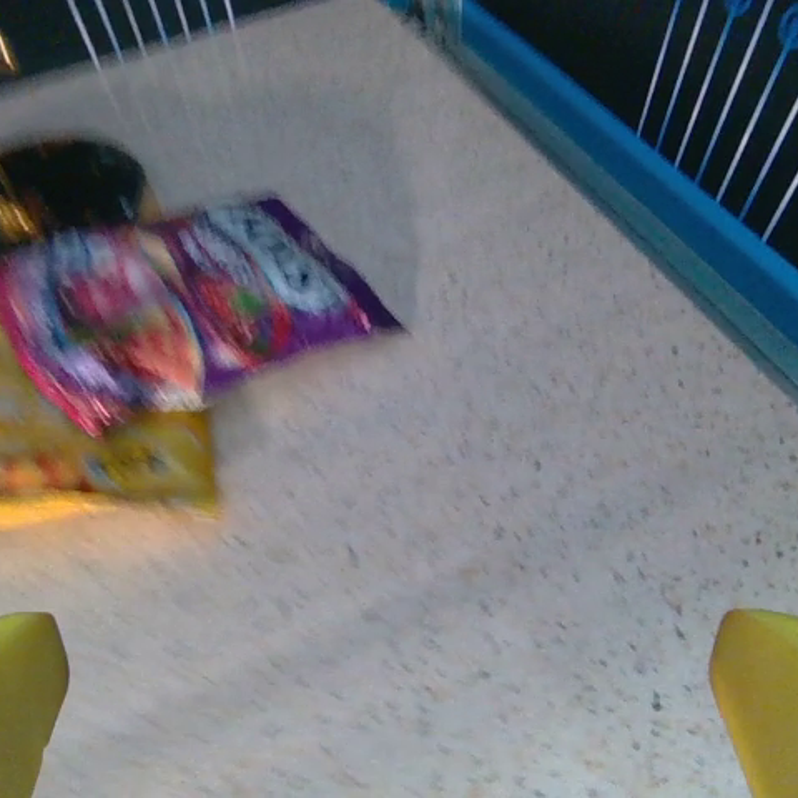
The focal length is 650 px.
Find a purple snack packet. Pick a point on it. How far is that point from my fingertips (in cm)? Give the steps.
Where the fingertips would meet: at (386, 647), depth: about 9.3 cm
Purple snack packet: at (125, 320), depth: about 27.7 cm
Forward = object depth - fingertip depth = 27.7 - 9.3 = 18.4 cm
Right of the fingertips: about -10.8 cm
Down from the fingertips: about -7.1 cm
Distance = sqrt(forward^2 + right^2 + down^2) = sqrt(18.4^2 + (-10.8)^2 + (-7.1)^2) = 22.5 cm
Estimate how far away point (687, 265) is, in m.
0.36
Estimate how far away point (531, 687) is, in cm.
22.5
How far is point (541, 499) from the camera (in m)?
0.27
